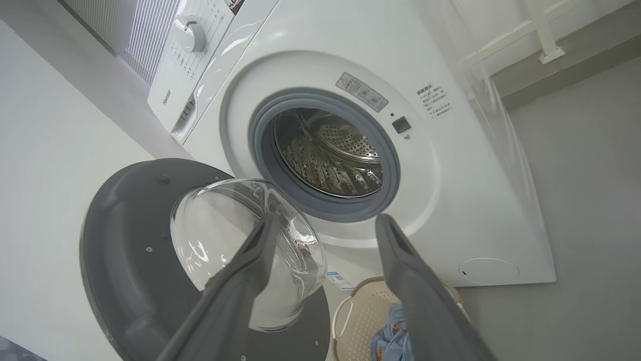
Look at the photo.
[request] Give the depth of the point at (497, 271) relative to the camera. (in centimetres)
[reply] 48.5 centimetres
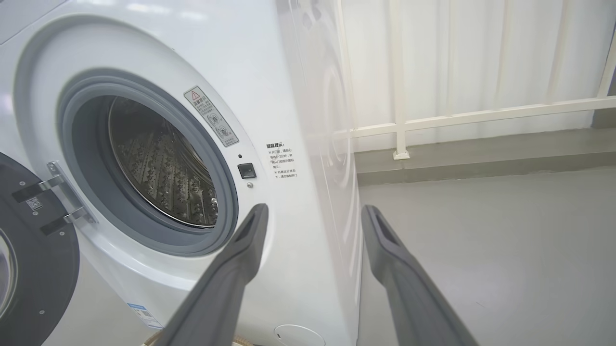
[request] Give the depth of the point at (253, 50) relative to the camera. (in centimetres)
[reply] 22.5 centimetres
